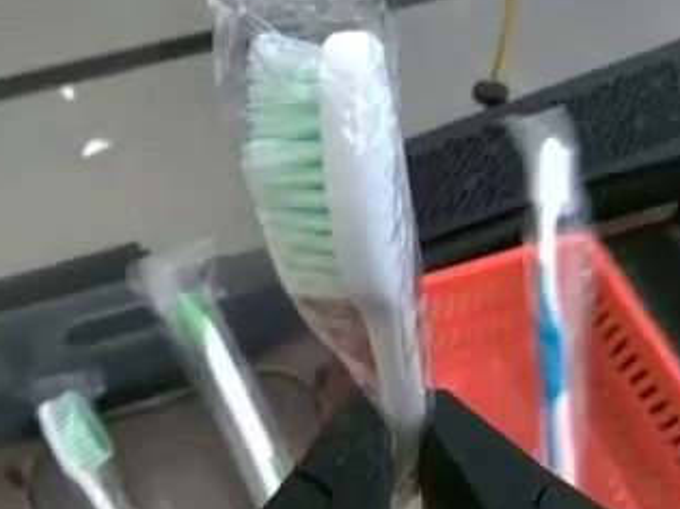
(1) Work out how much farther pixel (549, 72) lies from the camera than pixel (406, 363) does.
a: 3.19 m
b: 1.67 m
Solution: b: 1.67 m
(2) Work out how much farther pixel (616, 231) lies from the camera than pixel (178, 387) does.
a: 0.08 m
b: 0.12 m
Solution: a: 0.08 m
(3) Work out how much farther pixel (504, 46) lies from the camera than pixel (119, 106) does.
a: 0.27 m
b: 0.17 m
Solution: a: 0.27 m
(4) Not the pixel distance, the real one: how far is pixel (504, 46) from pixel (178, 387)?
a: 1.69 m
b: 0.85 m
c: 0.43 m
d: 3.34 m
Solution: a: 1.69 m
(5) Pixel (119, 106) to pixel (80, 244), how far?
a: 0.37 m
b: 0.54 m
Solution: a: 0.37 m
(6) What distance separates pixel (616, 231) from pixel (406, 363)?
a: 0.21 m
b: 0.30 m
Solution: b: 0.30 m
